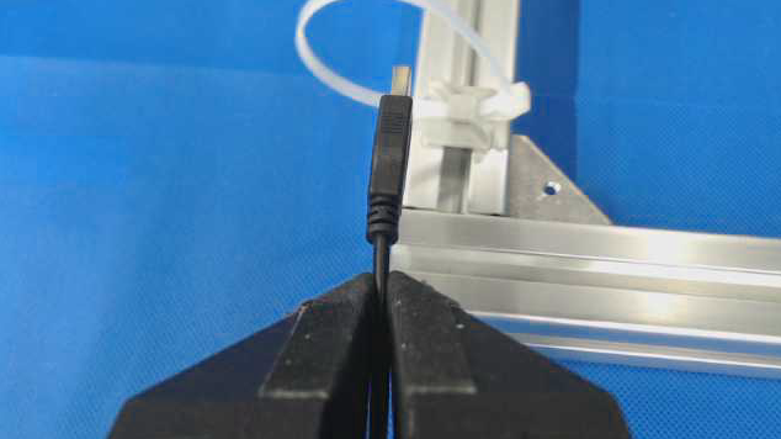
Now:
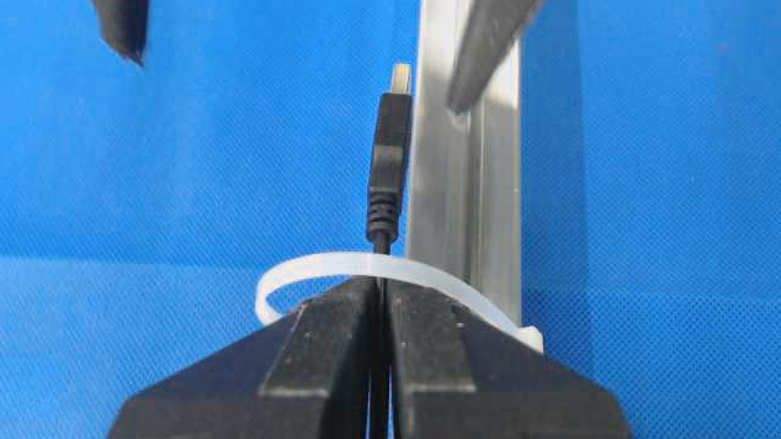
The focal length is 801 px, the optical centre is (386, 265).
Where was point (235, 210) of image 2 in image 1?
[276, 31]
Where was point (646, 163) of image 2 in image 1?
[631, 1]
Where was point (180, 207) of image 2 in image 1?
[229, 28]
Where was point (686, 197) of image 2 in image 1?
[665, 29]
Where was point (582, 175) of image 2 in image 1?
[575, 10]
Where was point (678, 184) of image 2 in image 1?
[658, 18]
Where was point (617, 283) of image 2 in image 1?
[600, 92]
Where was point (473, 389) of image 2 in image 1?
on the gripper
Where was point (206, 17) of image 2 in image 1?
out of view
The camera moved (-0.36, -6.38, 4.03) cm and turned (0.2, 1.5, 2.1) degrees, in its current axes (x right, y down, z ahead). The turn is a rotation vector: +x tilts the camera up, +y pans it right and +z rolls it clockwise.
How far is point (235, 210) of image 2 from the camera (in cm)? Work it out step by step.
Match in image 1: (276, 31)
Lens distortion: small
Corrected for the turn = (276, 31) rotated by (-0.2, -1.5, -2.1) degrees = (246, 38)
Disparity in y = 38 - 210 = -172 px
Pixels from centre = 38 - 265 = -227 px
Depth = (focal length * move down - pixels from centre * move ahead) / disparity = (801 * (-6.38) - (-227) * 4.03) / (-172) = (-5110.38 - (-914.81)) / (-172) = -4195.57 / (-172) = 24.4 cm
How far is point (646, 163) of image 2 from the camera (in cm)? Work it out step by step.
Match in image 1: (631, 1)
Lens distortion: small
Corrected for the turn = (631, 1) rotated by (-0.2, -1.5, -2.1) degrees = (598, -2)
Disparity in y = -2 - 163 = -165 px
Pixels from centre = -2 - 265 = -267 px
Depth = (focal length * move down - pixels from centre * move ahead) / disparity = (801 * (-6.38) - (-267) * 4.03) / (-165) = (-5110.38 - (-1076.01)) / (-165) = -4034.37 / (-165) = 24.5 cm
